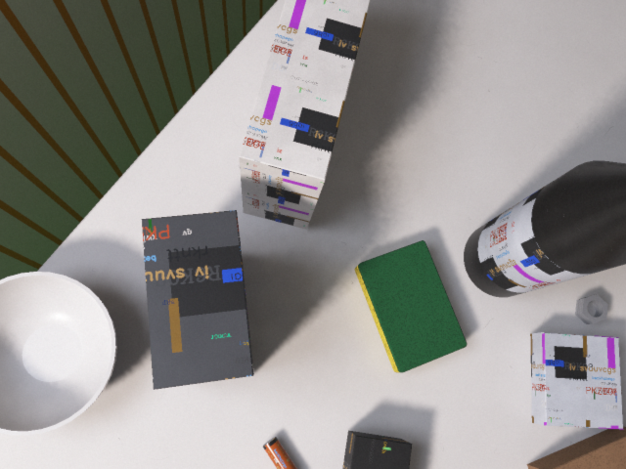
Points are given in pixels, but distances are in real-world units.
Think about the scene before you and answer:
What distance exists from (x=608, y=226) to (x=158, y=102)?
3.150ft

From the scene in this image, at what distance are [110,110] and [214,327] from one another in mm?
738

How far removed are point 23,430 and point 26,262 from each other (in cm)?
72.2

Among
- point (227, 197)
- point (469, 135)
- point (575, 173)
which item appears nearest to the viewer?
point (575, 173)

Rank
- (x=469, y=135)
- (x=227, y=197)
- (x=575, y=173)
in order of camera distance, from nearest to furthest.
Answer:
(x=575, y=173)
(x=227, y=197)
(x=469, y=135)

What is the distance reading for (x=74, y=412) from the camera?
19.09 inches

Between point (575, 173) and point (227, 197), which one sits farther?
point (227, 197)

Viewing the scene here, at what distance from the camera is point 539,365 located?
0.549 metres

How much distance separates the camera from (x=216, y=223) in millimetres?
405

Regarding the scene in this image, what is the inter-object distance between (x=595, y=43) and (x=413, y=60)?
0.213m

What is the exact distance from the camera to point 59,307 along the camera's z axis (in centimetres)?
53.0

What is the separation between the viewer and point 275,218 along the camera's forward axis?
0.563 m

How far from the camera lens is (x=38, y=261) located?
1.158 metres

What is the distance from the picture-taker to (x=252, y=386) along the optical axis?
540 mm

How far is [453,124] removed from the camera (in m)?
0.615

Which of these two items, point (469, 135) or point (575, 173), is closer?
point (575, 173)

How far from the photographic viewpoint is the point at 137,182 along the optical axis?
571mm

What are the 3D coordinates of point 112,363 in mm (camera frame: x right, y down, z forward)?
(-159, 103, 482)

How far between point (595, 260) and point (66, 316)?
433 millimetres

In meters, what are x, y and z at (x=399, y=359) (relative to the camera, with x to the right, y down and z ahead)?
(0.078, 0.112, 0.532)

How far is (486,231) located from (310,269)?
0.547 ft

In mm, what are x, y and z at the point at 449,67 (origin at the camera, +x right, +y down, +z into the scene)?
(145, -177, 629)
